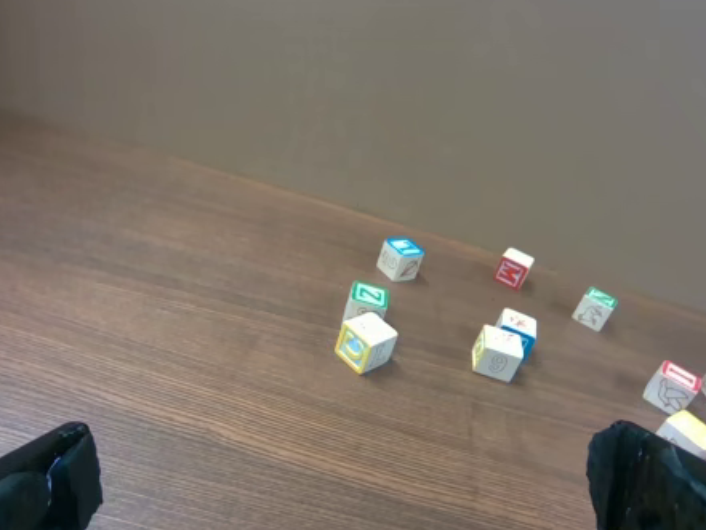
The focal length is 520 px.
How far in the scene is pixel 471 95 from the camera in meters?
0.556

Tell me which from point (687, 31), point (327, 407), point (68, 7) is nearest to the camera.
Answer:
point (327, 407)

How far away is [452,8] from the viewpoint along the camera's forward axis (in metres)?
0.520

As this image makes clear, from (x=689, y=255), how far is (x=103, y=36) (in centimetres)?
71.7

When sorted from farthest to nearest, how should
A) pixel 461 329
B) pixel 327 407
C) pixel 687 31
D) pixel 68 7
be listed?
pixel 68 7 > pixel 687 31 > pixel 461 329 > pixel 327 407

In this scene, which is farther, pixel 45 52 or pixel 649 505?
pixel 45 52

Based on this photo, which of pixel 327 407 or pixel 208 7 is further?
pixel 208 7

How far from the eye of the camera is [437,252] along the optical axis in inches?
23.23

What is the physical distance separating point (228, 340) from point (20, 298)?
143 millimetres

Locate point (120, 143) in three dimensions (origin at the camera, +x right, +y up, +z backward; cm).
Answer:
(-28.0, 14.7, -62.5)

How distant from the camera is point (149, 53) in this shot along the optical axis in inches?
22.89

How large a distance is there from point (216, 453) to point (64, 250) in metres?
0.231

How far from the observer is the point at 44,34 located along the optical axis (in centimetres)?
58.6

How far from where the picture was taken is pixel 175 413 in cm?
30.4

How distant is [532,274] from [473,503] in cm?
35.4

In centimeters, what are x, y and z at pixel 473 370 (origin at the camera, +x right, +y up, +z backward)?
(9.6, -8.5, -41.5)

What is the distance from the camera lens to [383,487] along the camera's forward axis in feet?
0.978

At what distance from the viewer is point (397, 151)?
1.950 ft

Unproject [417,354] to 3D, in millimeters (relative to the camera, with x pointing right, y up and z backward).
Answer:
(51, -72, -415)

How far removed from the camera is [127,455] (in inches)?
10.74

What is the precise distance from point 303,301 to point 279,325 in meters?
0.042

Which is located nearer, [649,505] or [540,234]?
[649,505]

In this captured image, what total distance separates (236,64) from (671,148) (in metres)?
0.481
